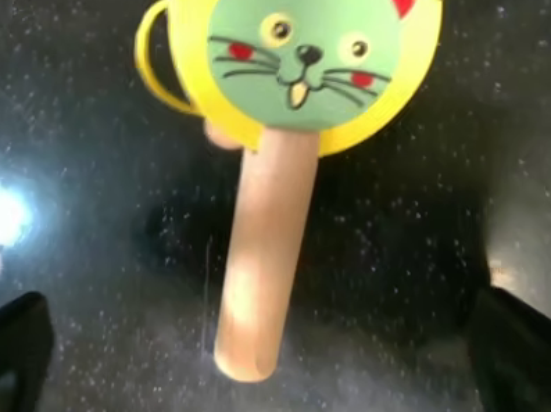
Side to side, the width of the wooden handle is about 1.3 centimetres.
